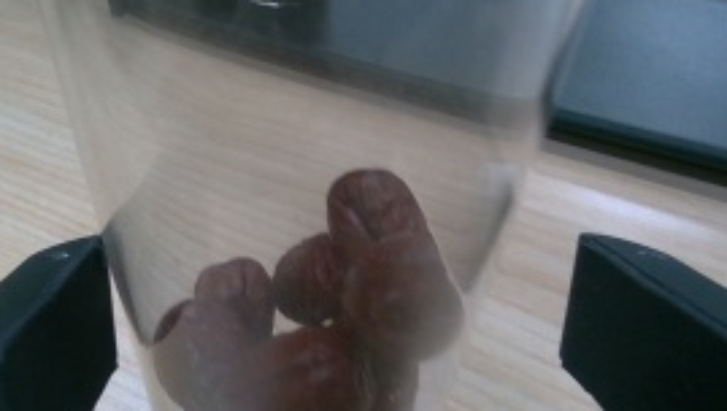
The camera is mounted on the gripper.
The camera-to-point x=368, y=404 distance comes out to 0.077 m.
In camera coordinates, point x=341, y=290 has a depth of 0.064 m.
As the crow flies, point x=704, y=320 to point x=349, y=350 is 0.042 m.
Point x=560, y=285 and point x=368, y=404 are 0.137 m apart.
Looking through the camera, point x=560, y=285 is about 0.199 m away.
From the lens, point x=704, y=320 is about 0.075 m away.
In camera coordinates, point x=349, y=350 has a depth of 0.069 m.
